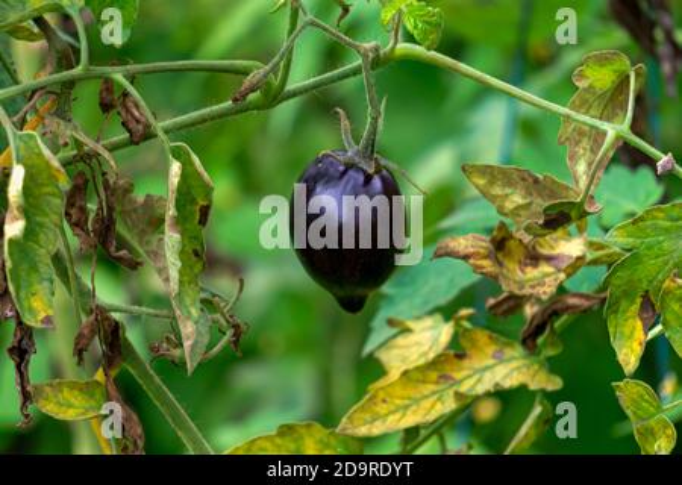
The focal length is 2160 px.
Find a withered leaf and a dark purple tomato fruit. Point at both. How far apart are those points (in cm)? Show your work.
Withered leaf: pixel (520, 259), depth ≈ 75.6 cm
Dark purple tomato fruit: pixel (358, 215), depth ≈ 72.7 cm
Difference in the image plane ≈ 5.9 cm
Depth difference = 75.6 - 72.7 = 2.9 cm
Total distance = √(difference in the image plane² + depth difference²) = √(5.9² + 2.9²) = 6.6 cm
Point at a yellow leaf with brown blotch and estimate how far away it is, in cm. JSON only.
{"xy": [449, 384], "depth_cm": 78.7}
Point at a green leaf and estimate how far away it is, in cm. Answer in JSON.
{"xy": [187, 247], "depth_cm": 68.2}
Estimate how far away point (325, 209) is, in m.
0.727
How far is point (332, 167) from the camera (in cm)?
73.2
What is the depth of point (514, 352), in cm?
80.2
